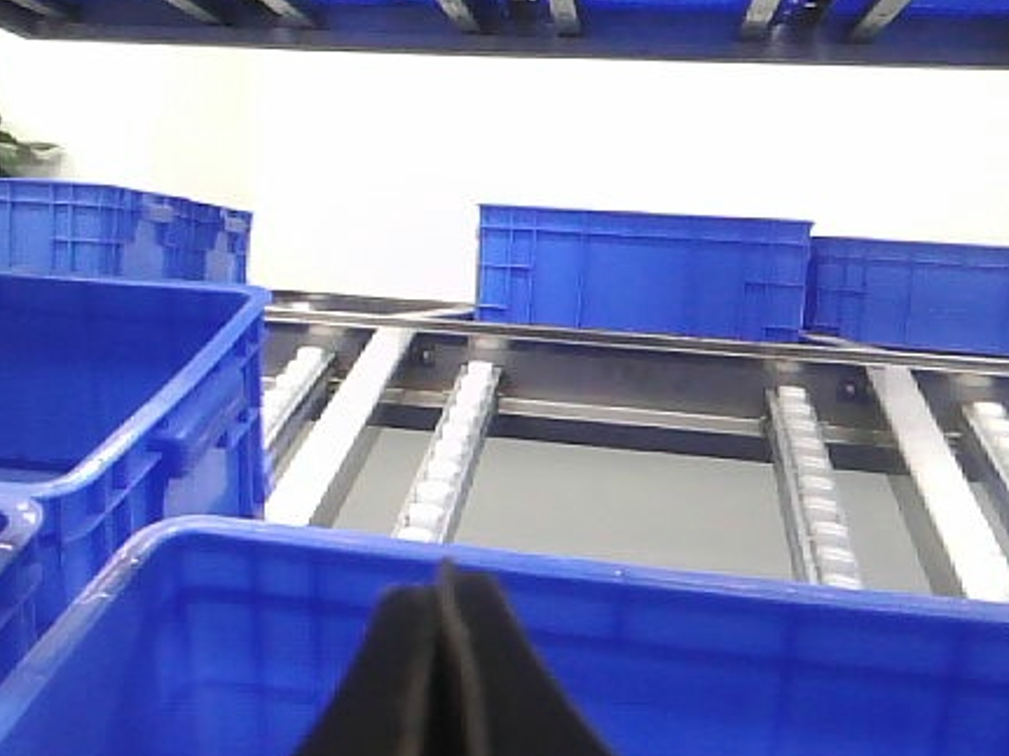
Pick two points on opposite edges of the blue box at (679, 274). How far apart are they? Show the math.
True size ≈ 41.7 cm
Opposite edges: (477, 263), (804, 282)
Apparent size = √((804 - 477)² + (282 - 263)²) = 328 px
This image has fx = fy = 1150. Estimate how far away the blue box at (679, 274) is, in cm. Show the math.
Depth = focal length × true size / apparent size = 1150 × 41.7 / 328 = 146.2 cm
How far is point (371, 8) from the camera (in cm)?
212.5
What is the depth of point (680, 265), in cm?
148.4
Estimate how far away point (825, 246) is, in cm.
174.8
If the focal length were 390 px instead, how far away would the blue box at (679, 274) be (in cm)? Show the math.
Depth = focal length × true size / apparent size = 390 × 41.7 / 328 = 49.6 cm
